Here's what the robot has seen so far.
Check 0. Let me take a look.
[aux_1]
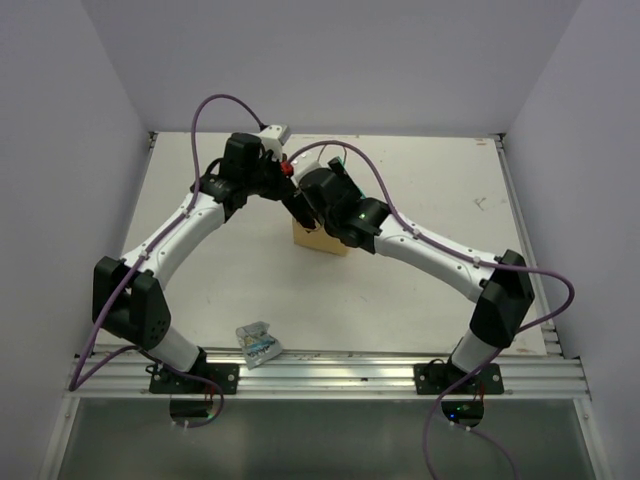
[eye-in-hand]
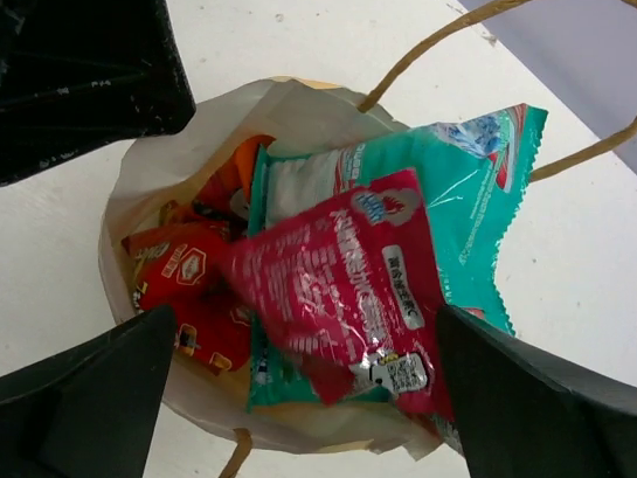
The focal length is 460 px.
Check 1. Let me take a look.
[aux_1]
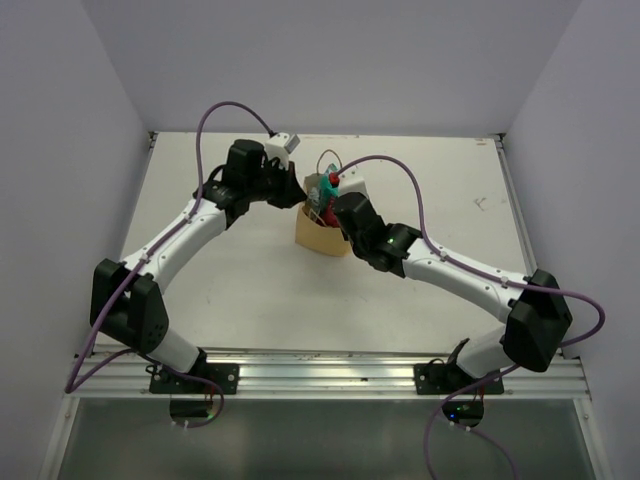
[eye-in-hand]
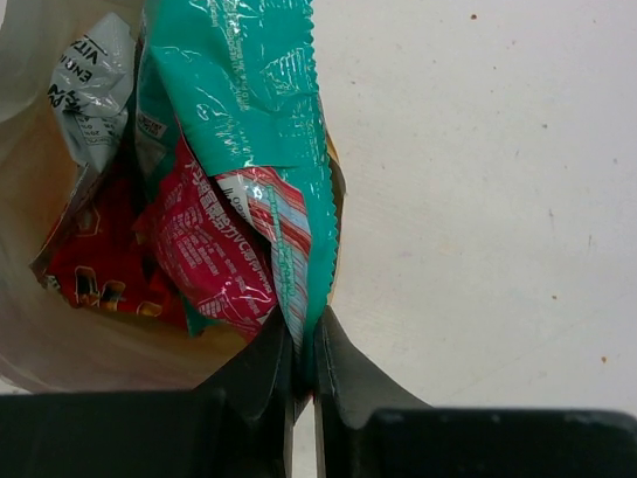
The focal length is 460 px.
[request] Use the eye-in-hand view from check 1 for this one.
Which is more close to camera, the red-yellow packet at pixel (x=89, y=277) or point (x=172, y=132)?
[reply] point (x=172, y=132)
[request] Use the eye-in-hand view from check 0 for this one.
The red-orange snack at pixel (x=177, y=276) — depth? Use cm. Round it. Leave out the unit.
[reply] 21
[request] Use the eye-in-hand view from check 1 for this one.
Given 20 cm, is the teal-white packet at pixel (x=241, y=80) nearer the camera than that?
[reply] yes
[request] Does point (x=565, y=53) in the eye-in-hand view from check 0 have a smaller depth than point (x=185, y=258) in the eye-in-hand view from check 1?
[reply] no
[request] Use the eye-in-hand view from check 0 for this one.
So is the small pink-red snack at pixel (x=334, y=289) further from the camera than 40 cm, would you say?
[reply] no
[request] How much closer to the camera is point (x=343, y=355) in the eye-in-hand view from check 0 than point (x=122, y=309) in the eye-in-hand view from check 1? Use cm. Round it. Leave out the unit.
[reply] 4
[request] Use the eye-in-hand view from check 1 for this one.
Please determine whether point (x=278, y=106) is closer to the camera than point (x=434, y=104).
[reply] yes
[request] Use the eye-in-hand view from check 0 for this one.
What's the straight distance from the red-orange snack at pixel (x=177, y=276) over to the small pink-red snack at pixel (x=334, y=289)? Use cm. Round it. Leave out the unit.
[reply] 9
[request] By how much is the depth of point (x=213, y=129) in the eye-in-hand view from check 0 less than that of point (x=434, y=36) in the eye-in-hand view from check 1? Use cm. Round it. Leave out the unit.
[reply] 23
